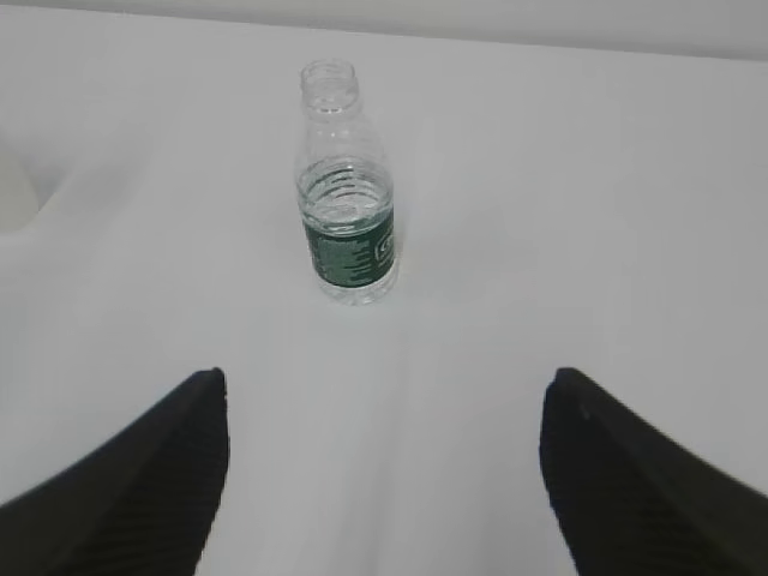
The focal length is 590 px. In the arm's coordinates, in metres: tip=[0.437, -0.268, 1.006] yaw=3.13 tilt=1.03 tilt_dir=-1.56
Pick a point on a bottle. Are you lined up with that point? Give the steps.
Bottle: at (346, 190)
Going straight down, the gripper lands at: (388, 566)
Gap right in the picture ≈ -0.021 m
Gap up in the picture ≈ 0.187 m
Picture right, in the arm's axes = (cos(yaw), sin(yaw)) = (cos(3.13), sin(3.13)) = (-1.000, 0.012)
Picture up, in the arm's axes = (-sin(yaw), cos(yaw)) = (-0.012, -1.000)
Move = gap right · picture right + gap up · picture up = -0.021 · (-1.000, 0.012) + 0.187 · (-0.012, -1.000) = (0.019, -0.187) m
Goal = tip + move = (0.437, -0.268) + (0.019, -0.187) = (0.456, -0.455) m
Distance to move = √(0.019² + (-0.187)²) = 0.188 m
Lined up (within 0.02 m)? 0.188 ≥ 0.02, so no
